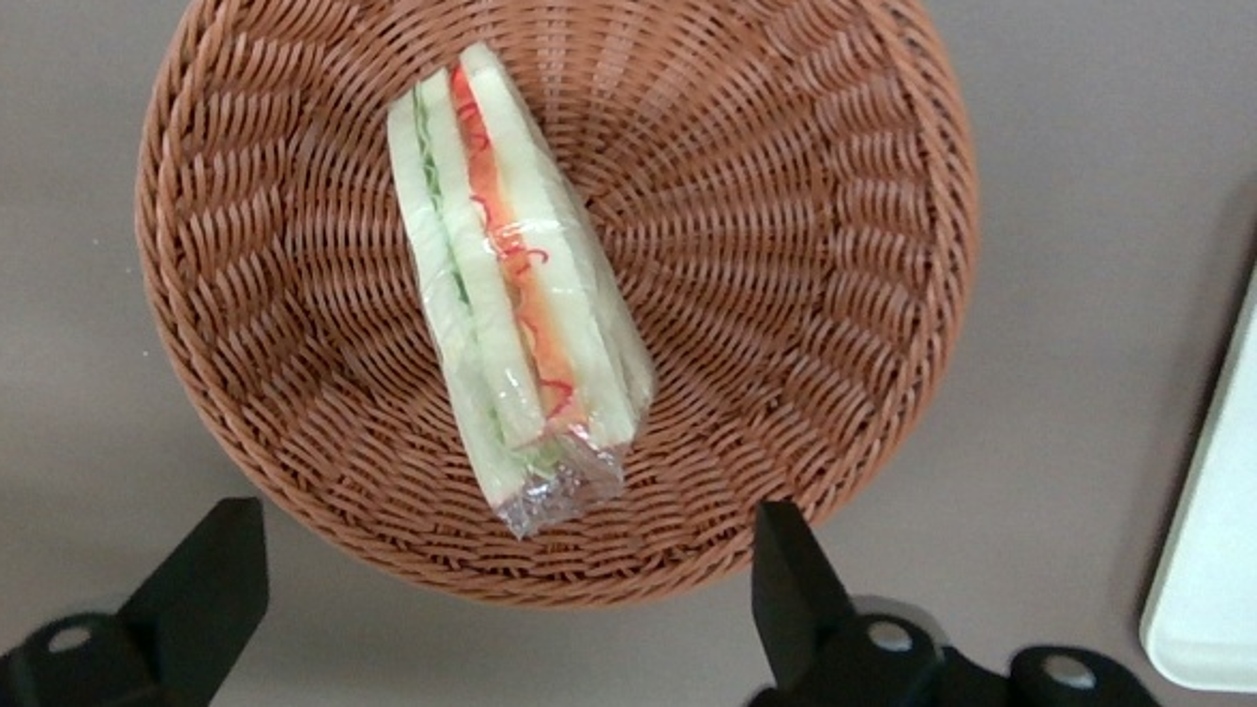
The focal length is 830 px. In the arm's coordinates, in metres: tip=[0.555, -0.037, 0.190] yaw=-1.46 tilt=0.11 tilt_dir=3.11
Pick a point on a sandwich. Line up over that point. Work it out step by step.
Sandwich: pixel (512, 303)
Going straight down, the gripper lands at: (537, 360)
Error right in the picture ≈ -0.008 m
Error up in the picture ≈ 0.012 m
Picture right, in the arm's axes = (cos(yaw), sin(yaw)) = (cos(-1.46), sin(-1.46)) = (0.111, -0.994)
Picture up, in the arm's axes = (-sin(yaw), cos(yaw)) = (0.994, 0.111)
Move = error right × picture right + error up × picture up = -0.008 × (0.111, -0.994) + 0.012 × (0.994, 0.111) = (0.011, 0.009) m
Goal = tip + move = (0.555, -0.037) + (0.011, 0.009) = (0.566, -0.028) m
Length of the move = √(0.011² + 0.009²) = 0.014 m
Lined up before the move (within 0.02 m)? 0.014 < 0.02, so yes
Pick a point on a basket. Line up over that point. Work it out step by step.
Basket: pixel (786, 151)
Going straight down, the gripper lands at: (537, 360)
Error right in the picture ≈ 0.090 m
Error up in the picture ≈ 0.043 m
Picture right, in the arm's axes = (cos(yaw), sin(yaw)) = (cos(-1.46), sin(-1.46)) = (0.111, -0.994)
Picture up, in the arm's axes = (-sin(yaw), cos(yaw)) = (0.994, 0.111)
Move = error right × picture right + error up × picture up = 0.090 × (0.111, -0.994) + 0.043 × (0.994, 0.111) = (0.053, -0.085) m
Goal = tip + move = (0.555, -0.037) + (0.053, -0.085) = (0.608, -0.122) m
Length of the move = √(0.053² + (-0.085)²) = 0.100 m
Lined up before the move (within 0.02 m)? 0.100 ≥ 0.02, so no
